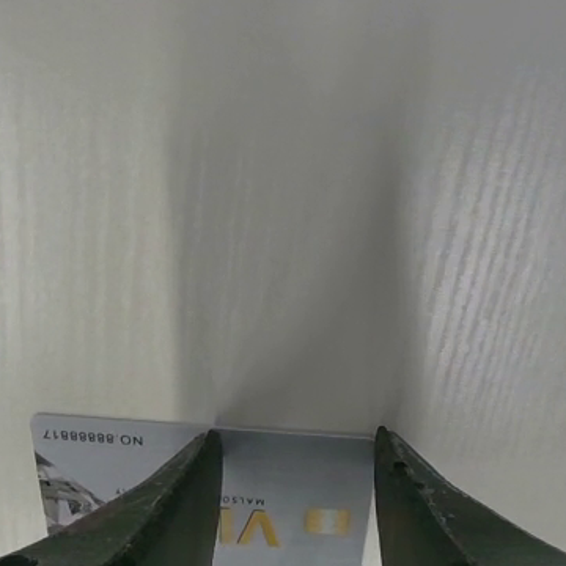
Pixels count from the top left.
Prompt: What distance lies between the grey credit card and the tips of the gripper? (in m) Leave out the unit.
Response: 0.013

